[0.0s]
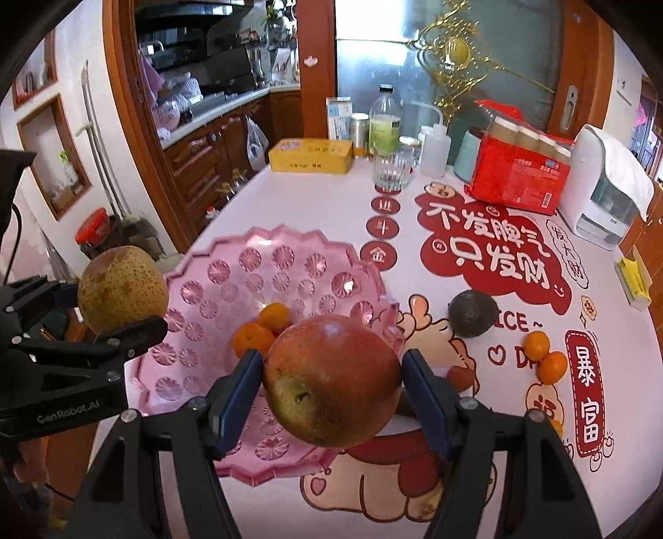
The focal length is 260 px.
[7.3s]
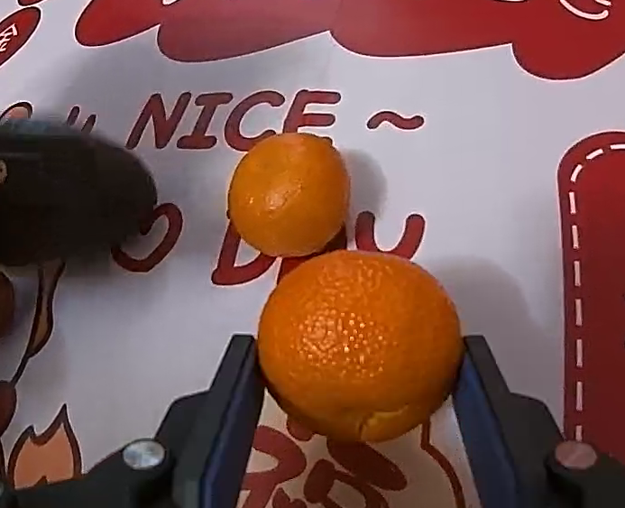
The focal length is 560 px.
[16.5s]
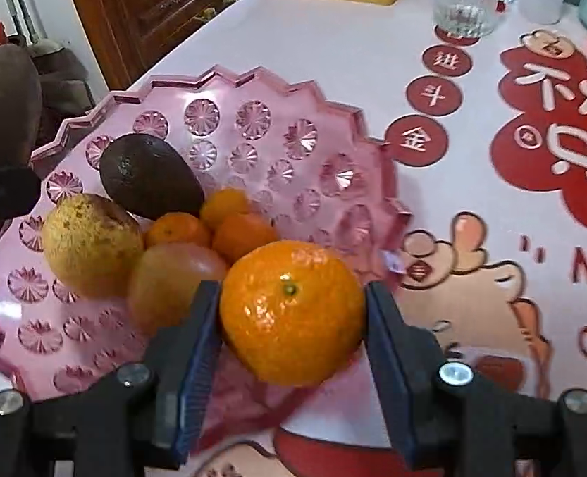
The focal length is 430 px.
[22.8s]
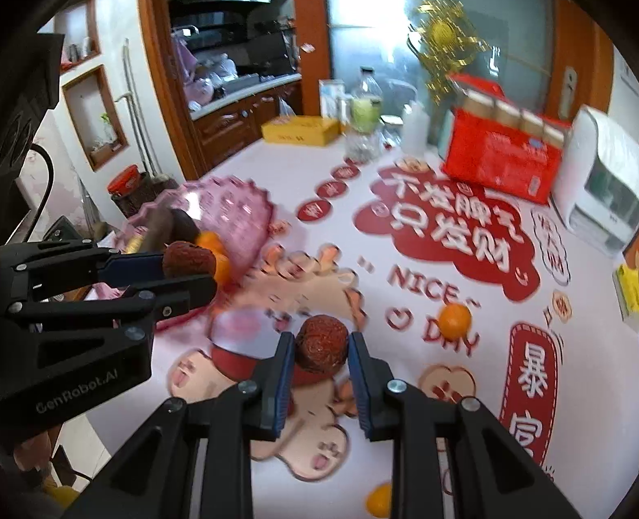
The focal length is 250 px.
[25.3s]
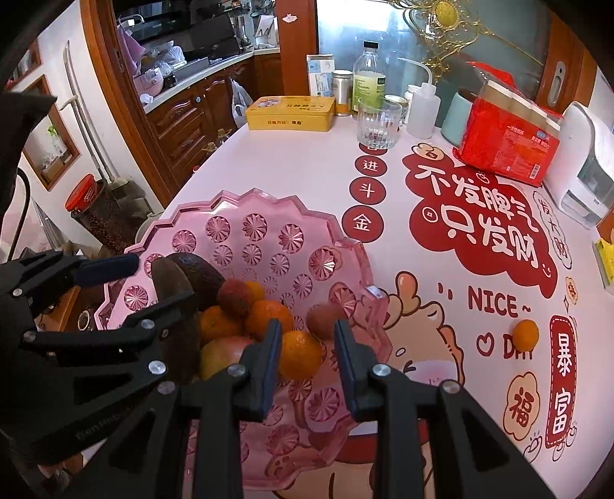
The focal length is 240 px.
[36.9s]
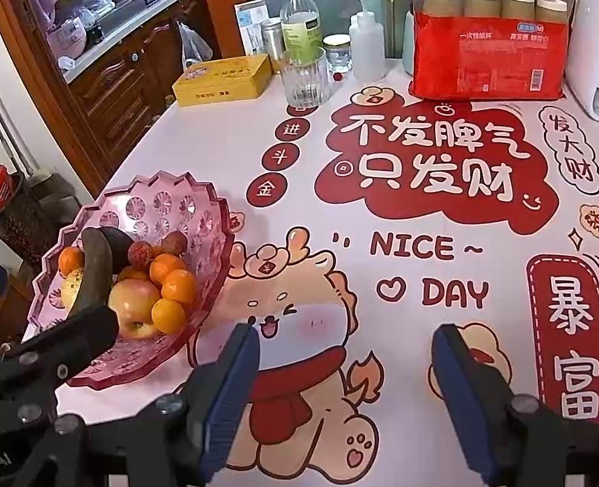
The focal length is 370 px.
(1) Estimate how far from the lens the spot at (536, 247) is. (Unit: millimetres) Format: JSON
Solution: {"result_mm": 356}
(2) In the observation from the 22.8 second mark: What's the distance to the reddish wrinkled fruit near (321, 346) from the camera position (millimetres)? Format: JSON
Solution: {"result_mm": 110}
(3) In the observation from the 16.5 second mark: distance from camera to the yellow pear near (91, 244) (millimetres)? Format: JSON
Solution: {"result_mm": 233}
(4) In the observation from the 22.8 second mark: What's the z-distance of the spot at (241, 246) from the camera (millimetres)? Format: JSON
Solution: {"result_mm": 317}
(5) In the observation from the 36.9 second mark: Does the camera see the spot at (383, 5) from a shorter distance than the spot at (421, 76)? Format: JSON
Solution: {"result": false}
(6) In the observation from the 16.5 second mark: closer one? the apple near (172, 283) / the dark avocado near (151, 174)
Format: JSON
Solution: {"result": "apple"}
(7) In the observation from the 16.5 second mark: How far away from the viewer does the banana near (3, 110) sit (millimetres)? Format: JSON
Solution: {"result_mm": 132}
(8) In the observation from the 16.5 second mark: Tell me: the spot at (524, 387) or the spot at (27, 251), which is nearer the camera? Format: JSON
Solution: {"result": "spot at (524, 387)"}
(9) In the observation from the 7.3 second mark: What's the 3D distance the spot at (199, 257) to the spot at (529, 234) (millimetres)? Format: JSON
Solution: {"result_mm": 113}
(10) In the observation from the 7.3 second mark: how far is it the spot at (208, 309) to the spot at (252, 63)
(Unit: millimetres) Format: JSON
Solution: {"result_mm": 116}
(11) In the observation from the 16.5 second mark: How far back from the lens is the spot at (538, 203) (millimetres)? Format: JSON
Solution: {"result_mm": 297}
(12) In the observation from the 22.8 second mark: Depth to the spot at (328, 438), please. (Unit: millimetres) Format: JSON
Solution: {"result_mm": 182}
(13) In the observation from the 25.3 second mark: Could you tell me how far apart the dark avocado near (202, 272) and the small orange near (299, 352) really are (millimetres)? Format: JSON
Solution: {"result_mm": 115}
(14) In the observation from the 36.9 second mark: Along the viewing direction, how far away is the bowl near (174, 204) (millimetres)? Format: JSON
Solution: {"result_mm": 439}
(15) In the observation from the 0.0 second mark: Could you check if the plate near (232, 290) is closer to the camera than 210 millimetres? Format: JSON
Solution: {"result": false}
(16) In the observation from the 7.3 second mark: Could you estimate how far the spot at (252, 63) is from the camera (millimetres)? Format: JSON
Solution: {"result_mm": 235}
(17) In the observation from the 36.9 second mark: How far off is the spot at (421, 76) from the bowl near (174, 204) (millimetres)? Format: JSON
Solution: {"result_mm": 421}
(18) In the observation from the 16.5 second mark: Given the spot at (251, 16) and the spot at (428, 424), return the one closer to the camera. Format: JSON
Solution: {"result": "spot at (428, 424)"}
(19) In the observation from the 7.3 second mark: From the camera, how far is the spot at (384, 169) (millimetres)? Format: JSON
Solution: {"result_mm": 194}
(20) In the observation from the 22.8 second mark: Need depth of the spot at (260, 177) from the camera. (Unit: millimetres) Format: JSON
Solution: {"result_mm": 480}
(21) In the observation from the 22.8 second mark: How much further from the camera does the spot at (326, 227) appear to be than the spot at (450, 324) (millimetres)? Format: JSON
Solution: {"result_mm": 141}
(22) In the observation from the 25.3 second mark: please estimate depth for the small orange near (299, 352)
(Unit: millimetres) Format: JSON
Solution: {"result_mm": 160}
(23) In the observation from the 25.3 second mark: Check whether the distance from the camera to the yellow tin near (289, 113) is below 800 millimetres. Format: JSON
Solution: {"result": true}
